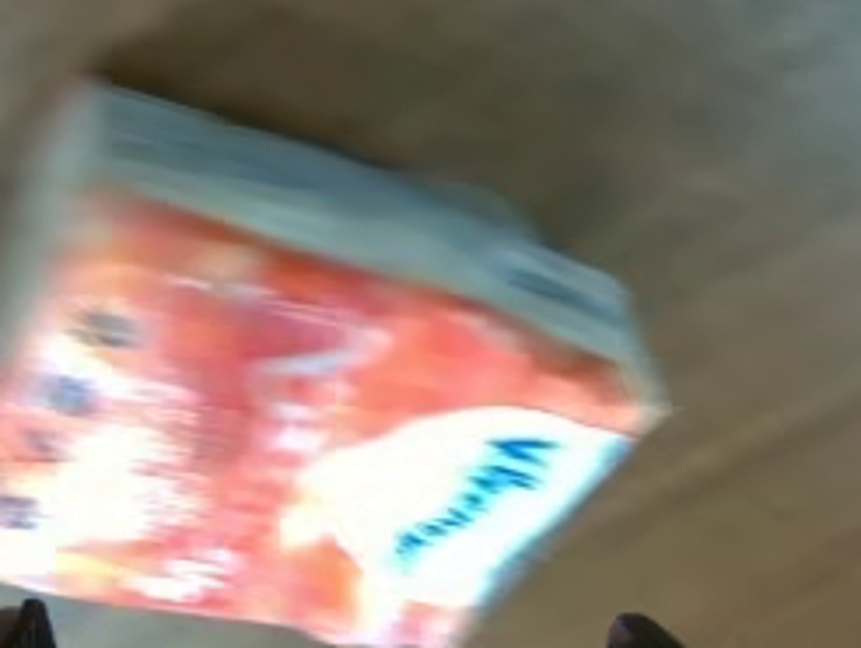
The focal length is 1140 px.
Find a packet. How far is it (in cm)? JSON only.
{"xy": [309, 387], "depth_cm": 11.5}
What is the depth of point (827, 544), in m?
0.194
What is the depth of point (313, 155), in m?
0.130
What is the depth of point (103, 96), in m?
0.124
